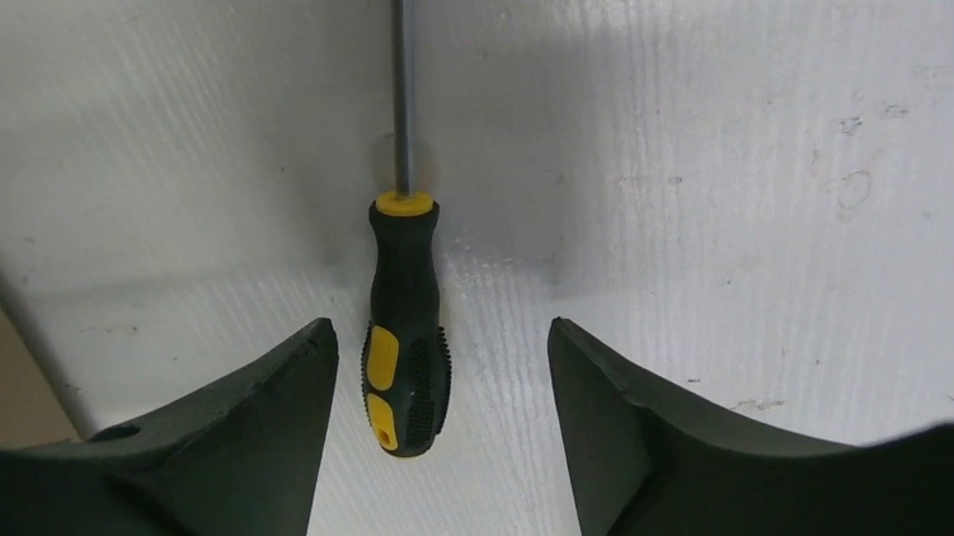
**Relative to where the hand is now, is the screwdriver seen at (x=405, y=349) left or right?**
left

